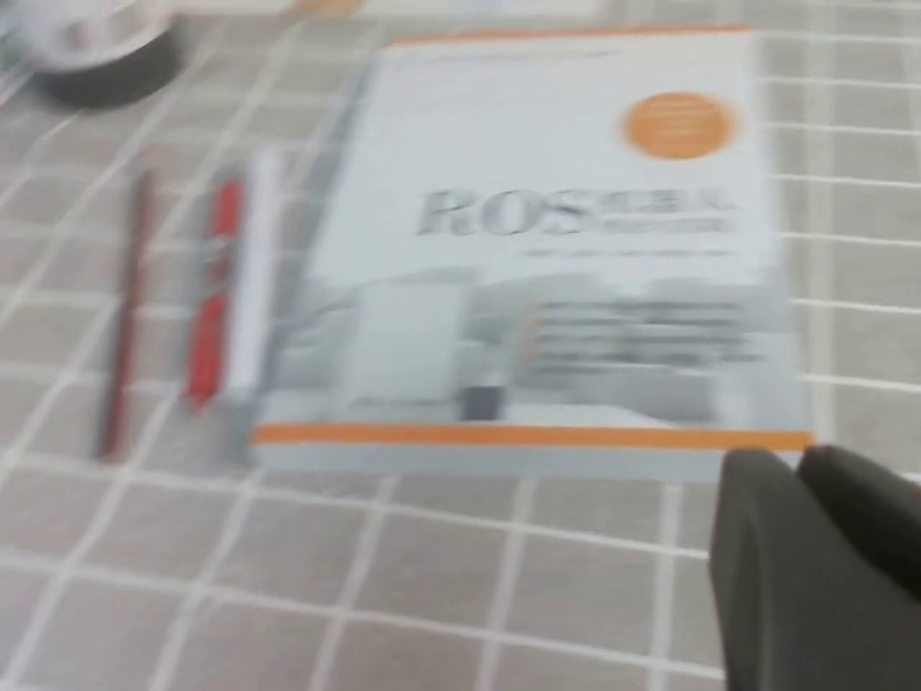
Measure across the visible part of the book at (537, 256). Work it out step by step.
True size ≈ 18.9 cm
Opposite edges: (306, 261), (783, 251)
Size in pixels = √((783 - 306)² + (261 - 251)²) = 477 px
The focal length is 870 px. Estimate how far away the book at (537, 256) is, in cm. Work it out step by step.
Depth = focal length · true size / size in pixels = 870 · 18.9 / 477 = 34.5 cm
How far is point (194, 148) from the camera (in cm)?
45.3
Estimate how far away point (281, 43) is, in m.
0.513
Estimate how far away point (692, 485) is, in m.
0.291
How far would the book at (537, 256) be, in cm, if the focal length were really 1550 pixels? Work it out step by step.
Depth = focal length · true size / size in pixels = 1550 · 18.9 / 477 = 61.4 cm
